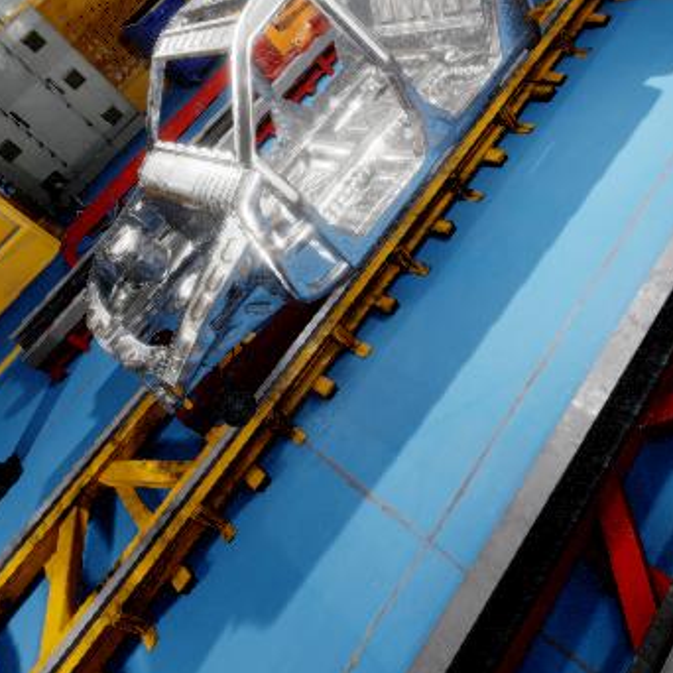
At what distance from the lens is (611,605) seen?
7.80ft

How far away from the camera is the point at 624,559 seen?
2.26m

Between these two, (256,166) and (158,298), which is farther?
(158,298)

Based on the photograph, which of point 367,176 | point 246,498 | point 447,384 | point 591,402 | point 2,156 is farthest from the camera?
point 2,156

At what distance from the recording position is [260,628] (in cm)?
333

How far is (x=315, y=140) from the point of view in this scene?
5.13m

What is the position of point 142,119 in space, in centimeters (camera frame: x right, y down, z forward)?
(-307, -352, 1011)

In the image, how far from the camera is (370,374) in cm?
383

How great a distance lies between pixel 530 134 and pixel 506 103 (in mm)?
280

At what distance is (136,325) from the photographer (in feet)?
14.6

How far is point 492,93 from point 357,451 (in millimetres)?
2497

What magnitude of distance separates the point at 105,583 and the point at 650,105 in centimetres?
430

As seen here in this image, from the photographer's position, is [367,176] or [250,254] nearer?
[250,254]

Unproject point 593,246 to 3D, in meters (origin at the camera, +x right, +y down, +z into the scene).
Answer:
(1.42, -0.50, 3.31)

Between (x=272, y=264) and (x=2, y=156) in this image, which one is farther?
(x=2, y=156)

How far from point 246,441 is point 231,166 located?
5.23 ft

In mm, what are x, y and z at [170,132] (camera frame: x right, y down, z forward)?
(-1842, -2310, 7062)

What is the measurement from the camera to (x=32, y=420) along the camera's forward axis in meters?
6.26

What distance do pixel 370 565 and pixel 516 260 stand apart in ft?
6.00

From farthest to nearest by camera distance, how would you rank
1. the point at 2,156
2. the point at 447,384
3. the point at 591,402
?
the point at 2,156 > the point at 447,384 > the point at 591,402

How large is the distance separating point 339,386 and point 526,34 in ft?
8.46

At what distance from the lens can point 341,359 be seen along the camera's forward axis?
4.08m

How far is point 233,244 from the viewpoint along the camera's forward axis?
331 cm
